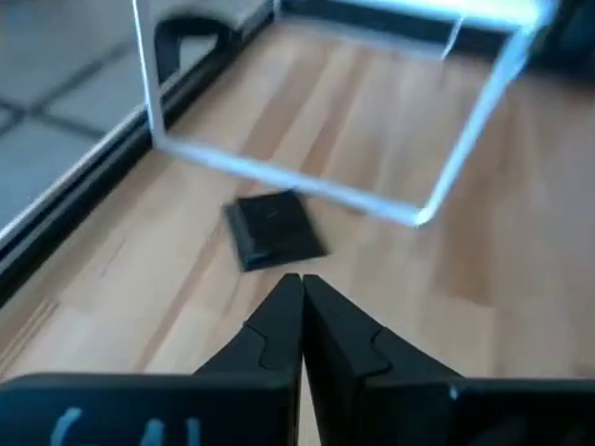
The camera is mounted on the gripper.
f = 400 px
Q1. Depth-wise, which is further back, the spot at (41, 74) or the spot at (117, 218)?
A1. the spot at (41, 74)

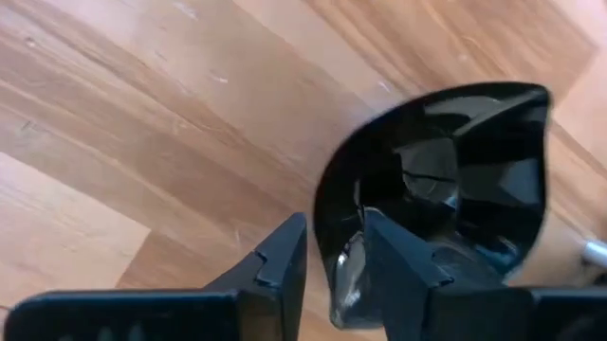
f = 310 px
Q2. Depth-wise, which is further back, the spot at (589, 263) or the spot at (473, 210)?
A2. the spot at (589, 263)

